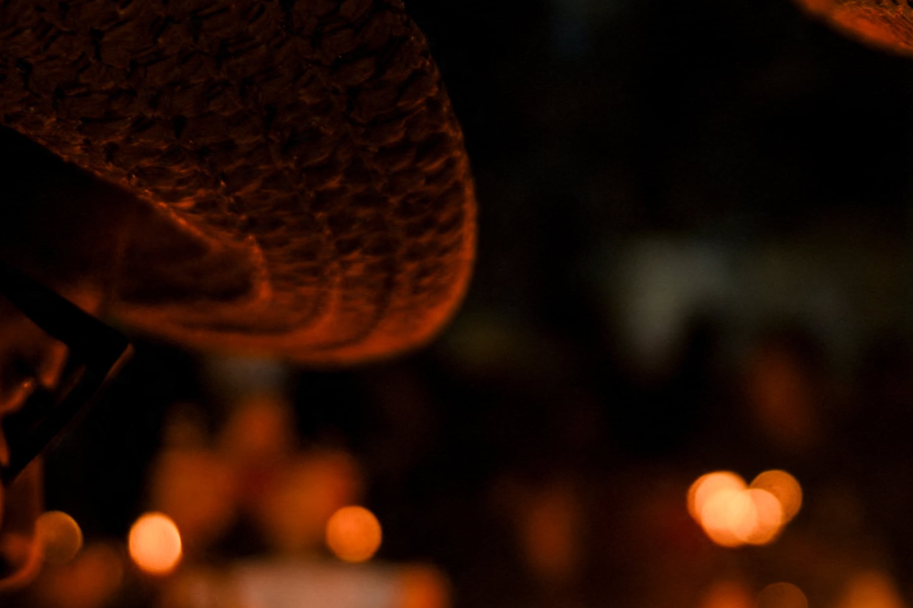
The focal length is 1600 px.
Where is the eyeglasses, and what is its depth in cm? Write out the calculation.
Location: (70, 381)
Edge pixels: (45, 286), (48, 449)
Apparent size = sqrt((48 - 45)^2 + (449 - 286)^2) = 163 px
Actual size ≈ 3.4 cm
Depth = focal length * actual size / apparent size = 1600 * 3.4 / 163 = 33.4 cm
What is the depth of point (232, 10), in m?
0.28
